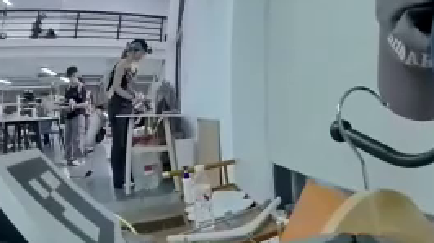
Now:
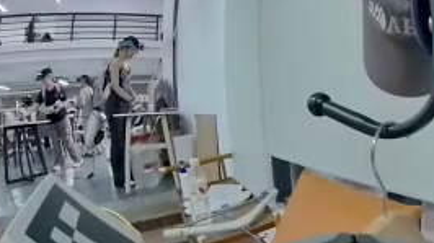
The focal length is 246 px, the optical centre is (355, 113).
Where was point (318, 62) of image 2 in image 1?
[325, 74]
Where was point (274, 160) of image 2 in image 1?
[277, 168]
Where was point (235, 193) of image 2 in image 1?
[238, 200]
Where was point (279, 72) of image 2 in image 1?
[285, 81]
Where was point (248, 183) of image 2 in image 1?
[251, 190]
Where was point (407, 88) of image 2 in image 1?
[420, 113]
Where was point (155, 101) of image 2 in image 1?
[157, 103]
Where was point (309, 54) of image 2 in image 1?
[315, 65]
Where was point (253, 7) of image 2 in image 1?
[261, 15]
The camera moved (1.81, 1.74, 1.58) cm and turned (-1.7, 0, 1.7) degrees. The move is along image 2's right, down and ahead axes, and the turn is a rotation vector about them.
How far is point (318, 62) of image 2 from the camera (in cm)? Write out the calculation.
Same point in image 1: (325, 74)
Lens distortion: small
Corrected for the turn = (325, 74) rotated by (1.7, 0, -1.7) degrees = (324, 67)
Disparity in x = 324 − 318 = 6 px, too small to triangulate
Depth ≈ 97.0 cm
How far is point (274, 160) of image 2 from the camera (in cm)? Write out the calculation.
Same point in image 1: (277, 168)
Lens distortion: small
Corrected for the turn = (277, 168) rotated by (1.7, 0, -1.7) degrees = (279, 163)
Disparity in x = 279 − 274 = 5 px, too small to triangulate
Depth ≈ 144.0 cm
